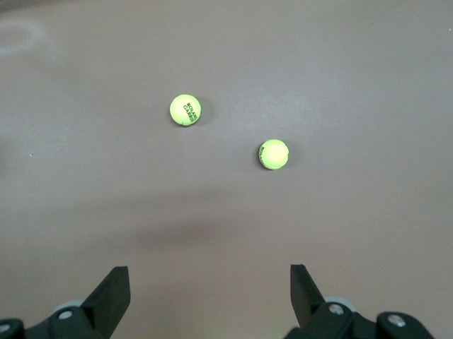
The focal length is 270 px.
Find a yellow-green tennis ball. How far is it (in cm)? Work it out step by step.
Location: (185, 107)
Edges: (174, 99), (196, 121)
Size in the image = sqrt((196 - 174)^2 + (121 - 99)^2) = 31 px
Actual size ≈ 6.7 cm
Distance from the camera = focal length * actual size / size in the image = 270 * 6.7 / 31 = 58.4 cm
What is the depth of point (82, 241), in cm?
69.1
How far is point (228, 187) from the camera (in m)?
0.67
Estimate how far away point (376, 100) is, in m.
0.64
